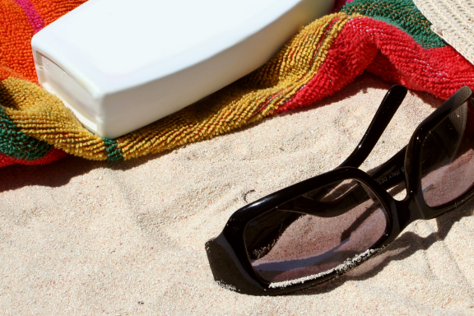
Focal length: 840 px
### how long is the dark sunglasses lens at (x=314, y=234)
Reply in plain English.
A ruler laid along the dark sunglasses lens at (x=314, y=234) would read about 5.8 cm.

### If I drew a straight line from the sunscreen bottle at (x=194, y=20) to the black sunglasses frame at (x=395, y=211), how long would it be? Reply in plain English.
From the sunscreen bottle at (x=194, y=20) to the black sunglasses frame at (x=395, y=211) it is 12.9 cm.

